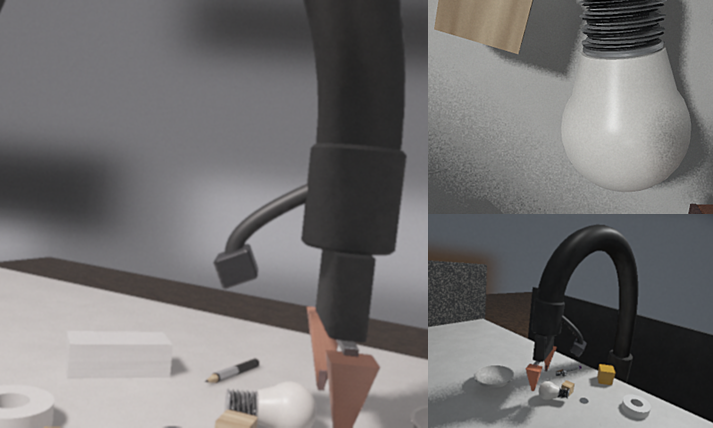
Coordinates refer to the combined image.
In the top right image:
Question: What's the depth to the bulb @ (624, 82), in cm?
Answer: 9.7 centimeters

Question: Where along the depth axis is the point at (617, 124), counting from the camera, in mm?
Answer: 98 millimeters

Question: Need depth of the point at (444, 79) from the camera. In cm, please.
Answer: 13.0 centimeters

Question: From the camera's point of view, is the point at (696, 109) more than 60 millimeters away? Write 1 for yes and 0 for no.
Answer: 1

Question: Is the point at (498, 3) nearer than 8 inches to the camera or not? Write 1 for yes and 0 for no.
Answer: 1

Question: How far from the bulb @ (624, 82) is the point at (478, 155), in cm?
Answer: 7.8 centimeters

